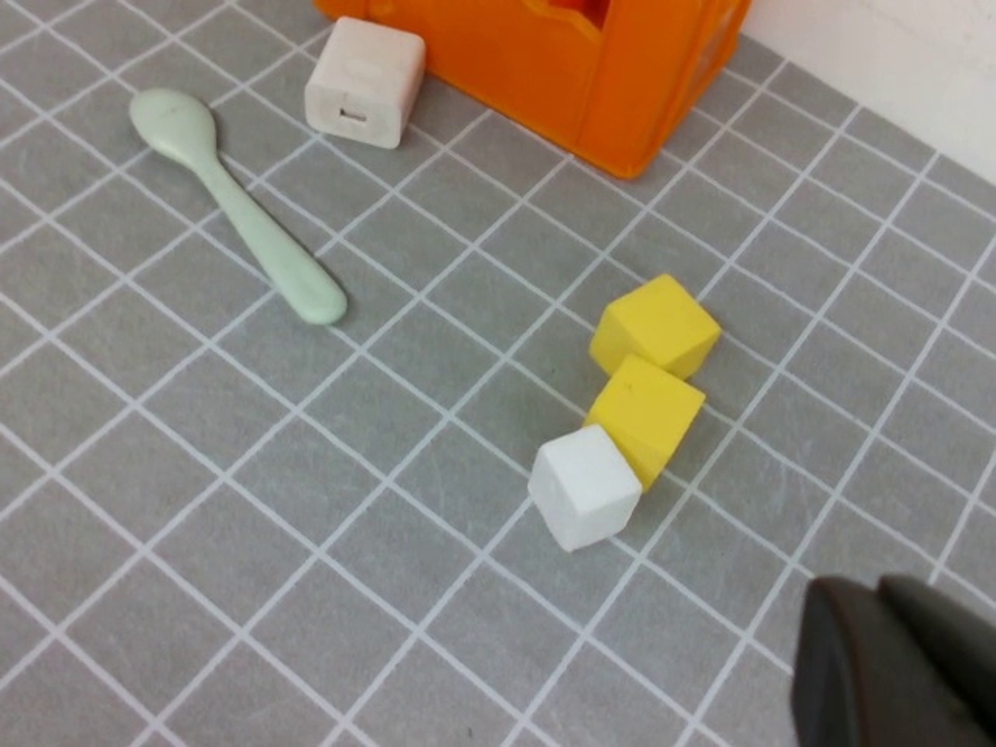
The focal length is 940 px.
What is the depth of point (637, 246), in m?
0.467
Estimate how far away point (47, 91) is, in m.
0.461
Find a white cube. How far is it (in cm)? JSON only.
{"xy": [361, 92], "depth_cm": 45.6}
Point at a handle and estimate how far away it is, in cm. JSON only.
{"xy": [313, 294], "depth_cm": 41.9}
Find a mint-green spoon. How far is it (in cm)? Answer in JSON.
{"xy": [171, 120], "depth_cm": 45.8}
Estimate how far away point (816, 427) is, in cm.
42.5
